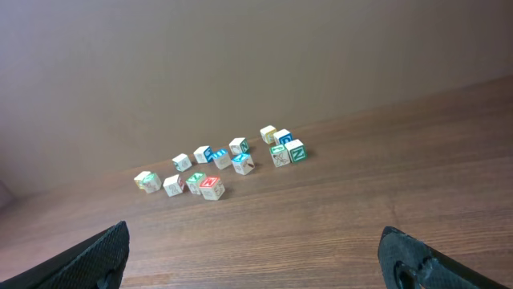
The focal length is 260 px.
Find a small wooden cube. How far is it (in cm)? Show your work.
Pixel: (278, 151)
Edge pixels: (276, 145), (283, 164)
Size in pixels = sqrt((283 - 276)^2 + (164 - 145)^2) = 20 px
True size: about 3.8 cm
Distance = focal length * true size / size in pixels = 260 * 3.8 / 20 = 49.4 cm
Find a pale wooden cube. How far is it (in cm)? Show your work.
Pixel: (211, 187)
Edge pixels: (206, 177), (217, 199)
Size in pixels = sqrt((217 - 206)^2 + (199 - 177)^2) = 25 px
True size: about 4.5 cm
Distance = focal length * true size / size in pixels = 260 * 4.5 / 25 = 46.8 cm
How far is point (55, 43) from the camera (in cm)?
60.6
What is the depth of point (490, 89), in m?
0.487
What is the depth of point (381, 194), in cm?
34.4
